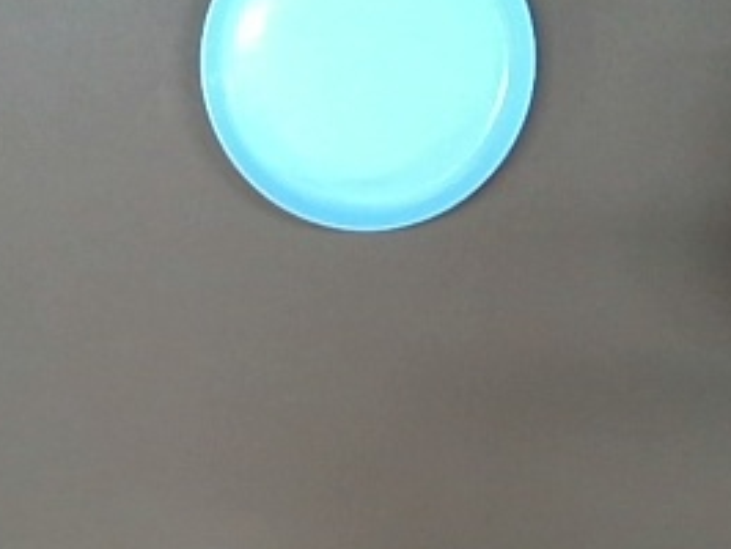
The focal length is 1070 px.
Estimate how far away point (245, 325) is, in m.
0.64
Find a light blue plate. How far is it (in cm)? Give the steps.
Location: (369, 42)
Opposite edges: (201, 60), (534, 60)
Size in pixels = 534 - 201 = 333 px
True size ~ 18.5 cm
Depth = focal length * true size / size in pixels = 1070 * 18.5 / 333 = 59.4 cm
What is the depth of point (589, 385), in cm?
64.2
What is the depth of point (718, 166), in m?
0.61
